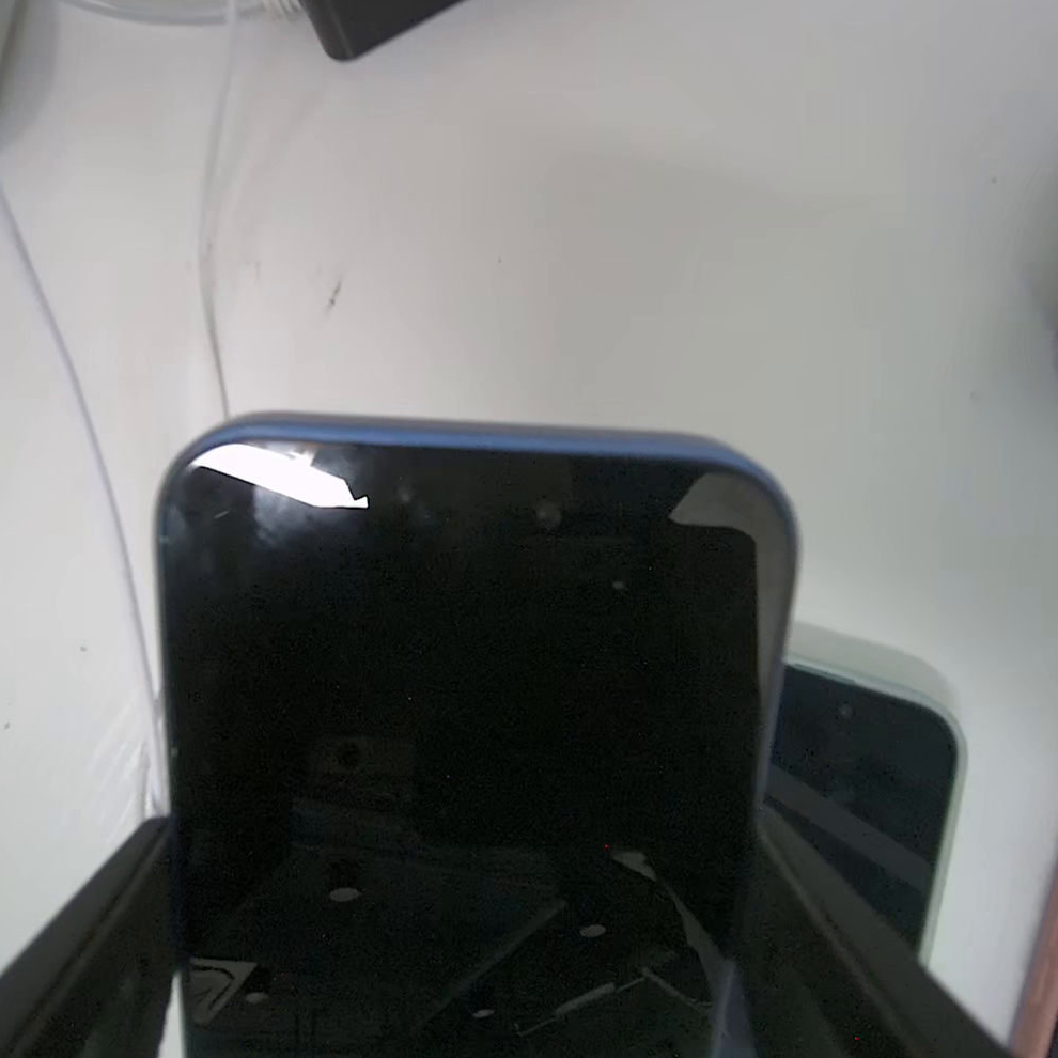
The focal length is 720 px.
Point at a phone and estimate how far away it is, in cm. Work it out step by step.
Position in the image: (477, 621)
Edges: (170, 758), (765, 758)
Apparent size = 765 - 170 = 595 px
Real size ≈ 6.9 cm
Distance = focal length * real size / apparent size = 720 * 6.9 / 595 = 8.3 cm
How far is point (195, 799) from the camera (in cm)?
8.4
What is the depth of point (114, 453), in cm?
24.2
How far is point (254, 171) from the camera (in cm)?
24.6
